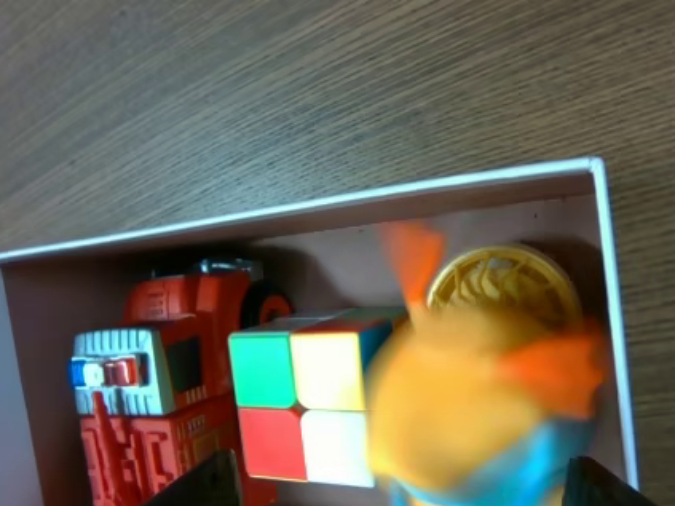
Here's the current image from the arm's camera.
Q: left or right of the jaws: the red toy at (149, 367)
A) right
B) left
A: B) left
Q: left or right of the gripper, the cube at (332, 428)?
A) left
B) right
A: A) left
Q: Ignoring left-right and up-down, how far ahead of the fingers along the tool axis is the cube at (332, 428)?
A) 26 millimeters
B) 37 millimeters
C) 79 millimeters
D) 54 millimeters
A: D) 54 millimeters
